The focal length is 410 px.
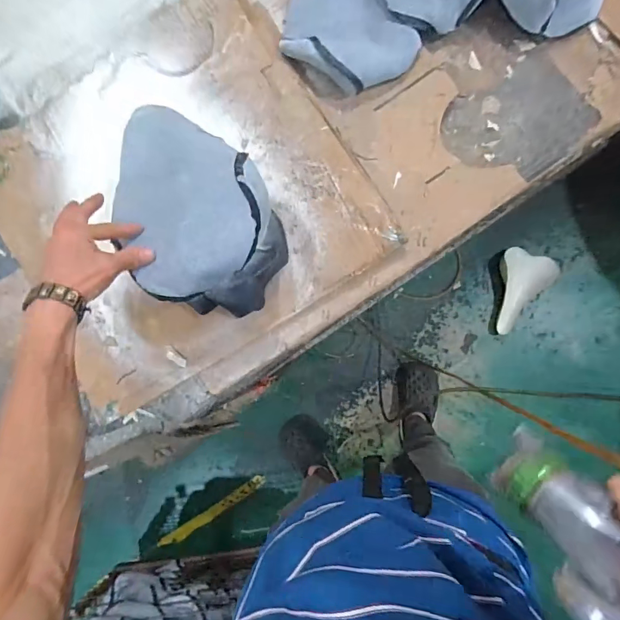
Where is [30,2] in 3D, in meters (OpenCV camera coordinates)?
(-0.482, -0.527, 0.718)

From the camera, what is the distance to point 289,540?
17.48 inches

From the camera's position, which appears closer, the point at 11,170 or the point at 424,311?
the point at 11,170

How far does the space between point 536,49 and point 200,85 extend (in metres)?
0.550

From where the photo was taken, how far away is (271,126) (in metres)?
0.675

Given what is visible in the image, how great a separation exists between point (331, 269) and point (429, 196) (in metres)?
0.191

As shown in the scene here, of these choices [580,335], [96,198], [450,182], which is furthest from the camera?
[580,335]

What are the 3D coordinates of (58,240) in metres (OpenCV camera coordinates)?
(-0.274, -0.074, 0.443)

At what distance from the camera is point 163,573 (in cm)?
123.5

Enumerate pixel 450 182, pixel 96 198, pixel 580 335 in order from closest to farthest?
pixel 96 198 → pixel 450 182 → pixel 580 335

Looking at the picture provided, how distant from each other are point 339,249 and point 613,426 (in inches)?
43.84

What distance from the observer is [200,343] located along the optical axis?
0.675 metres

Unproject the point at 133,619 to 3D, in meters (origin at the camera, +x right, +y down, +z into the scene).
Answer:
(-0.462, 0.809, 1.027)

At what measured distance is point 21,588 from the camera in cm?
28.9

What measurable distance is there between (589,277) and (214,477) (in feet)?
4.524

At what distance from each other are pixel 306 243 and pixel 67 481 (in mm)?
449

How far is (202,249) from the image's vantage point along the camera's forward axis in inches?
19.20

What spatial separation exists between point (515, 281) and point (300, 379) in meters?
0.742

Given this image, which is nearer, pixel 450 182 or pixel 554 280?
pixel 450 182

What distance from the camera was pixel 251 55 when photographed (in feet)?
2.272

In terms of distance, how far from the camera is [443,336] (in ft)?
4.490

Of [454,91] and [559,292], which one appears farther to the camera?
[559,292]

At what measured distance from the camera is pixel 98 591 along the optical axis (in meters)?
1.253
